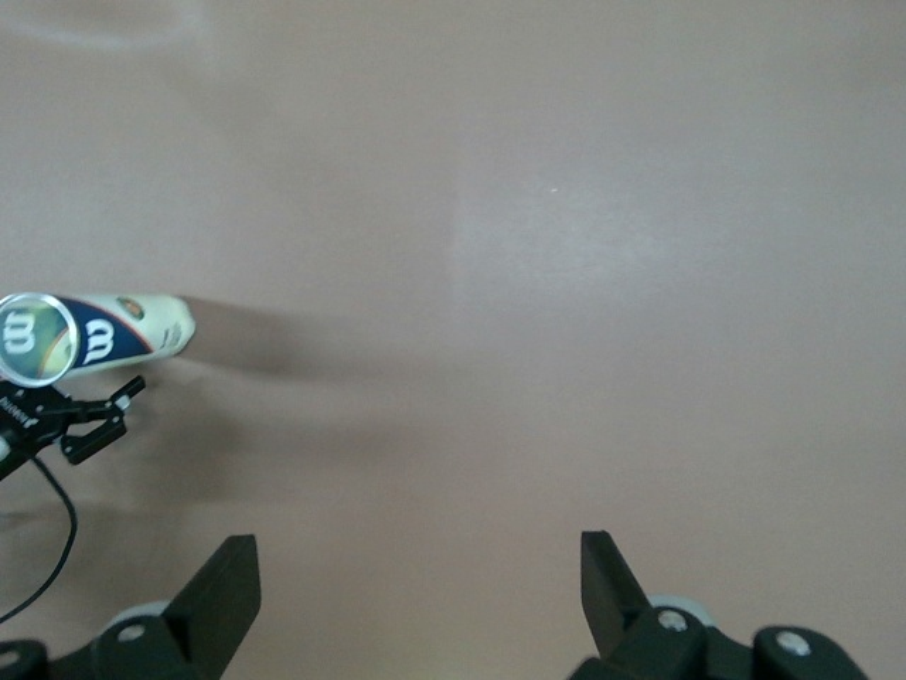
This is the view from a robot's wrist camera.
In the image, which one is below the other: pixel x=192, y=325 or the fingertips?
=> In the image, the fingertips are below pixel x=192, y=325.
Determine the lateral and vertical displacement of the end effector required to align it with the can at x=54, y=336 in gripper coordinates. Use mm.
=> It's 299 millimeters to the left and 34 millimeters up in the gripper's frame.
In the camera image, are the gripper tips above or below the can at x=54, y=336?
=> The gripper tips appear below the can at x=54, y=336 in the camera image.
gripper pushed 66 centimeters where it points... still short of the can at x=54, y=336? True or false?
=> False.
